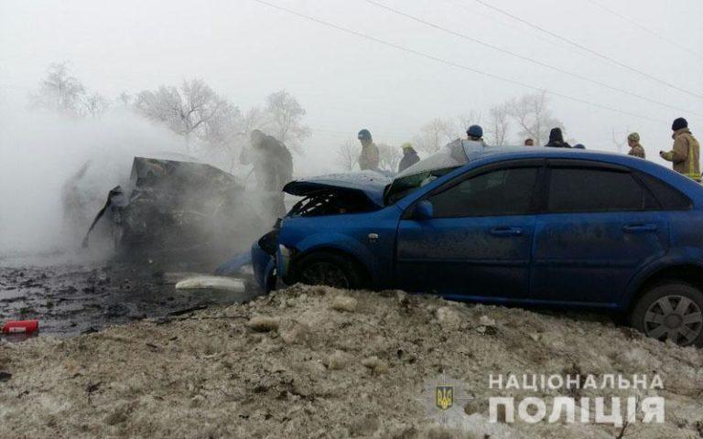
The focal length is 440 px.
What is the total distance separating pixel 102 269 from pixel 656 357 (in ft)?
23.9

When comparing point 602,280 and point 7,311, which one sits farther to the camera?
point 7,311

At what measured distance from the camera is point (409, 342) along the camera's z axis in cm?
312

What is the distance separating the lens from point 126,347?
299 centimetres

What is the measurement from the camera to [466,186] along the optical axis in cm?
377

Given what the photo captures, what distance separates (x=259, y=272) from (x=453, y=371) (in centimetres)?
301

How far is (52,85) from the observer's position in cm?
5228

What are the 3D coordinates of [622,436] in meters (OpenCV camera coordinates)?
(1.41, 1.13, 2.29)

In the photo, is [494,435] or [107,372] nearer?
[494,435]

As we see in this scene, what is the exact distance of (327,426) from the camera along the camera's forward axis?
2211 mm

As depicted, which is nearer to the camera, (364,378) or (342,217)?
(364,378)

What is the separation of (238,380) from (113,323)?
2472mm

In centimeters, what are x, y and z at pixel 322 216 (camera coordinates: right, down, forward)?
(-27, -3, 408)

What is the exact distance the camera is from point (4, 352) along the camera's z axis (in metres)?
2.88

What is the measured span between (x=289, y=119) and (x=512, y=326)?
64472mm

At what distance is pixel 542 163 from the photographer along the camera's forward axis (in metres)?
3.71

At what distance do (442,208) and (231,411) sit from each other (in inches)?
91.6

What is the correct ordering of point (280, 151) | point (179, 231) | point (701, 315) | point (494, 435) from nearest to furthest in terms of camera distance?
point (494, 435), point (701, 315), point (179, 231), point (280, 151)

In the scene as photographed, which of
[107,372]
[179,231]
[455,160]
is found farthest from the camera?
[179,231]

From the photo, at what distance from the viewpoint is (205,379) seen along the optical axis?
8.56 ft

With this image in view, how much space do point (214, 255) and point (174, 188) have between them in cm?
155

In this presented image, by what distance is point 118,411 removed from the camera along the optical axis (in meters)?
2.26

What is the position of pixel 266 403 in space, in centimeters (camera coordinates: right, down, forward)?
(-46, 100, 238)
